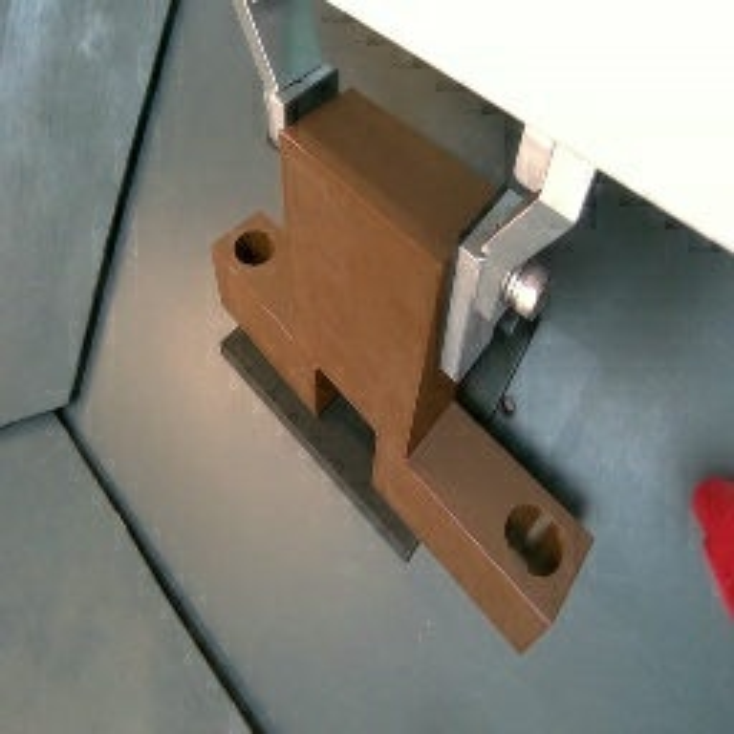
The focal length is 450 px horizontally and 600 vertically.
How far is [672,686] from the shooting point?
16.6 cm

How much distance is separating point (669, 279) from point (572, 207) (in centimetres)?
10.3

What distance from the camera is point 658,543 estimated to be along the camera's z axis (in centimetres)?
16.7

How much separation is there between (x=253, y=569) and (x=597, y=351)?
0.205 meters

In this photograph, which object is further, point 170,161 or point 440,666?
point 170,161

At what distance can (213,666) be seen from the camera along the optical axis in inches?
11.27

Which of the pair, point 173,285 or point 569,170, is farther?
point 173,285

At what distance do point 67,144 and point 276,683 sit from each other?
288mm

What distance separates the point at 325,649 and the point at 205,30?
0.282 meters

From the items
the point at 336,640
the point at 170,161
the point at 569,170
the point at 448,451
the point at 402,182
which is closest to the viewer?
the point at 569,170

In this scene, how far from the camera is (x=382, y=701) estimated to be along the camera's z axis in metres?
0.227

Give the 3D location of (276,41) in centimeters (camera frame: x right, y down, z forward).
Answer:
(-2.4, -7.0, 12.7)

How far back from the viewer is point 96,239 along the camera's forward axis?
1.023ft

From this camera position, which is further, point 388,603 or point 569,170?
point 388,603

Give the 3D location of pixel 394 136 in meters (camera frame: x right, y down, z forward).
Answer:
(0.011, -0.052, 0.134)

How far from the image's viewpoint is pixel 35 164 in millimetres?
290

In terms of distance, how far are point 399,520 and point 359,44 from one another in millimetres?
172

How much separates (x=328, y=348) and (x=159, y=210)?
0.640ft

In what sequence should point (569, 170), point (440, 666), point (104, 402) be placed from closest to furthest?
1. point (569, 170)
2. point (440, 666)
3. point (104, 402)

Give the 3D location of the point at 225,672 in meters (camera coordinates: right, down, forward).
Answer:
(-0.085, 0.146, 0.282)

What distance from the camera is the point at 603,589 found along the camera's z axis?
176 millimetres

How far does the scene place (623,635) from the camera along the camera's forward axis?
0.173m

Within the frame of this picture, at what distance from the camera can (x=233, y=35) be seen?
0.854 ft
